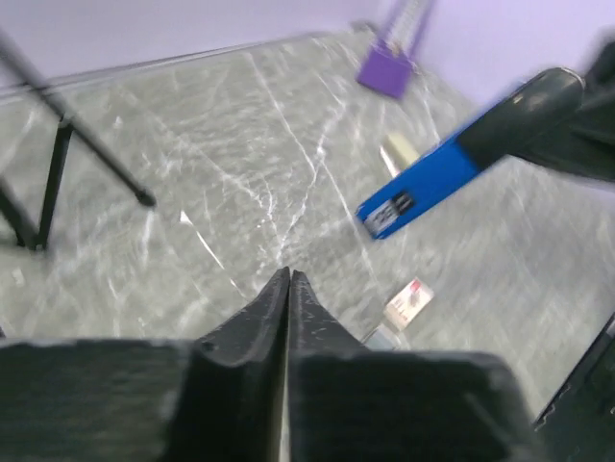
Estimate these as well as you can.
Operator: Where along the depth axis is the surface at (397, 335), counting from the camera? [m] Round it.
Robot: around 0.42 m
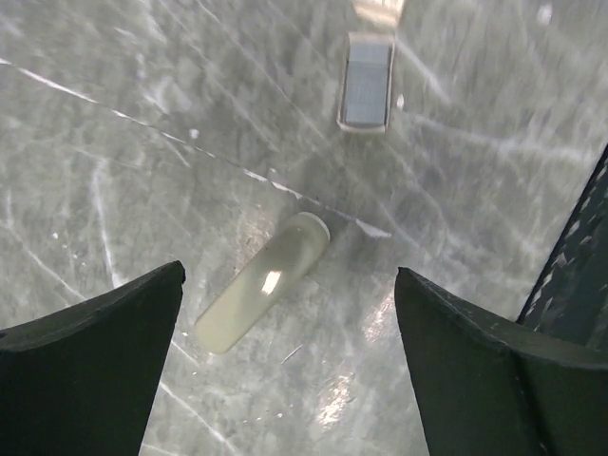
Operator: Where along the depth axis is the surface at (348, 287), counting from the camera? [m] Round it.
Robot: around 0.26 m
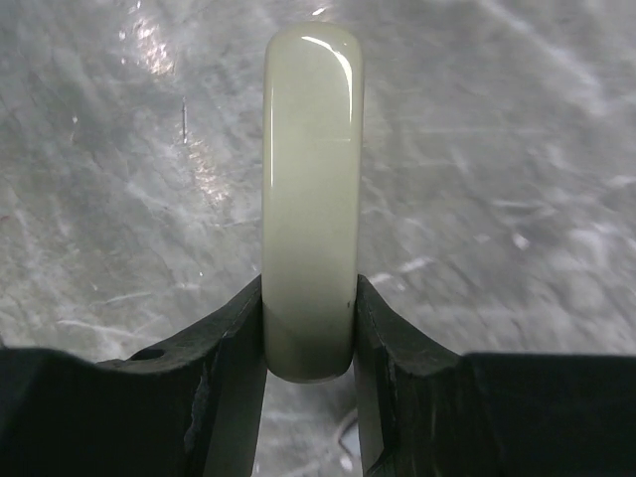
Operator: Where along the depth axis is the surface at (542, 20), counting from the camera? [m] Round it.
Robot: around 0.18 m
